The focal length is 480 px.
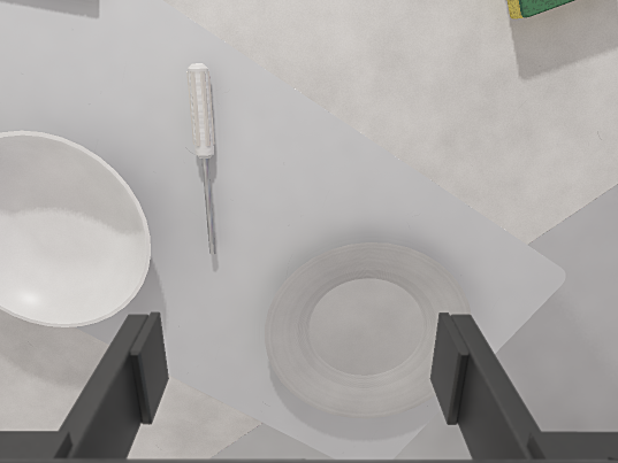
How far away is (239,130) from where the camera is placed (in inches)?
13.78

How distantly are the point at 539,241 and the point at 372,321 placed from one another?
77.7 cm

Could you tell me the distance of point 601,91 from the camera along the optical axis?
343mm

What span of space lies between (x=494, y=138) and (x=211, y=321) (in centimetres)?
27.1

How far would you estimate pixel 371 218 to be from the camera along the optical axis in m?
0.38

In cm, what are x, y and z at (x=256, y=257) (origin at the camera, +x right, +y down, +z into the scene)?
(-4.3, 2.2, 38.8)

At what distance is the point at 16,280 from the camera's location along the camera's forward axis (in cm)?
37.3

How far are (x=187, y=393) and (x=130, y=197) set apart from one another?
203mm

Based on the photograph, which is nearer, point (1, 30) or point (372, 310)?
point (1, 30)

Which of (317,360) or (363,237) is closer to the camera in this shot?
(363,237)

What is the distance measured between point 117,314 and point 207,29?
0.24 m

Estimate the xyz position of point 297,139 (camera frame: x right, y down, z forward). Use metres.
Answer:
(-0.009, -0.068, 0.353)

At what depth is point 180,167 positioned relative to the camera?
0.36m

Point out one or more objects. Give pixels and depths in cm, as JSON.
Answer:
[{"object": "bowl", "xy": [43, 229], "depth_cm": 37.3}, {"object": "screwdriver", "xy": [203, 133], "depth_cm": 33.7}]

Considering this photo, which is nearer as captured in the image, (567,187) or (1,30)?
(1,30)

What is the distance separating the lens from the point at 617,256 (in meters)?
1.06

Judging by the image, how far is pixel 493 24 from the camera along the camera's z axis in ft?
1.07

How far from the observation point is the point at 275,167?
1.183 feet
